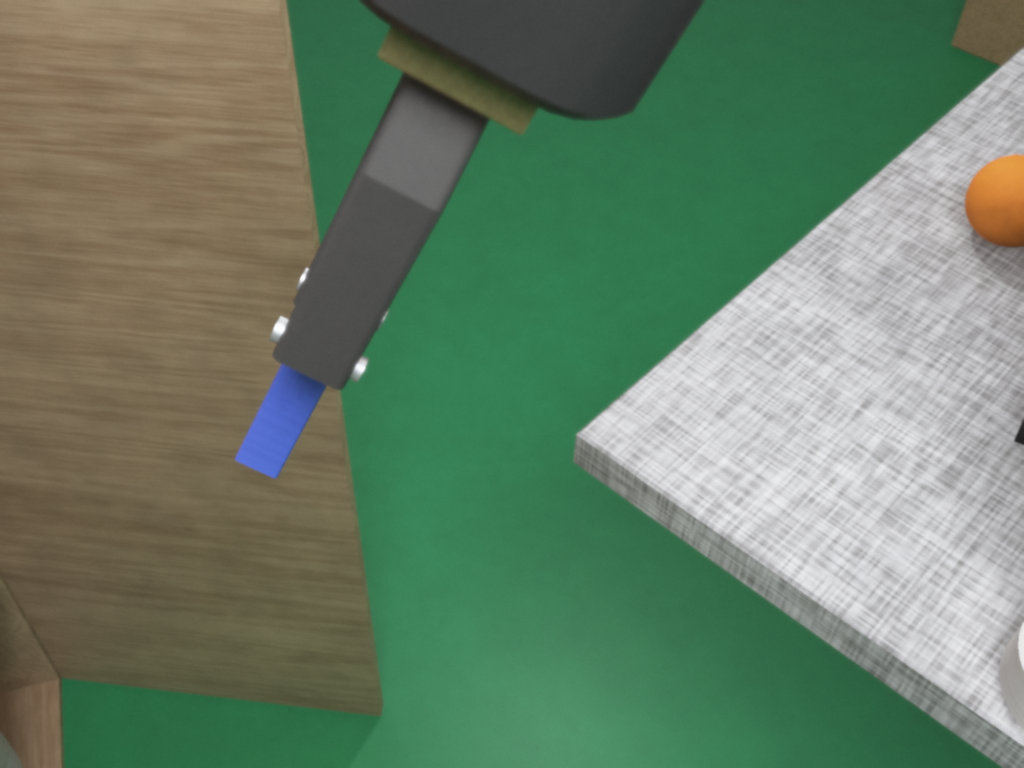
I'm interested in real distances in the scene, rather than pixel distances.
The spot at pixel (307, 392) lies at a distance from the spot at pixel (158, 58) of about 514 millimeters.
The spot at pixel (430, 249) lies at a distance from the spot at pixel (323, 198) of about 225 millimeters.
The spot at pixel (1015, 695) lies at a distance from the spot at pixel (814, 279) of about 311 millimeters.
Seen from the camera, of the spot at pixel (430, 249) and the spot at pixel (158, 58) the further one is the spot at pixel (430, 249).
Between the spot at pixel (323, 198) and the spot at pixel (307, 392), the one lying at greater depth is the spot at pixel (323, 198).
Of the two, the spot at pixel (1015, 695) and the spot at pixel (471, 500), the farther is the spot at pixel (471, 500).
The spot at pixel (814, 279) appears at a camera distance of 752 millimeters.
